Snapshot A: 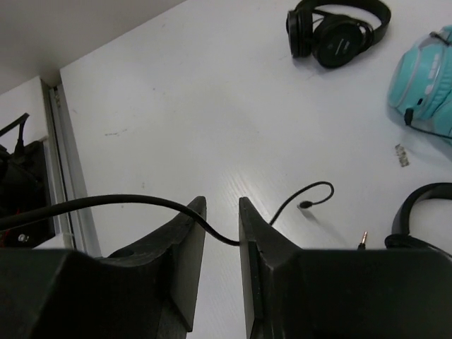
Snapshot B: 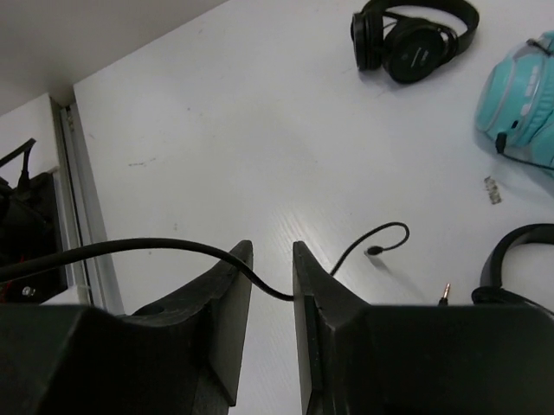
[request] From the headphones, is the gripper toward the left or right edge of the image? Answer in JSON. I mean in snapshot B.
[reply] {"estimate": "left"}
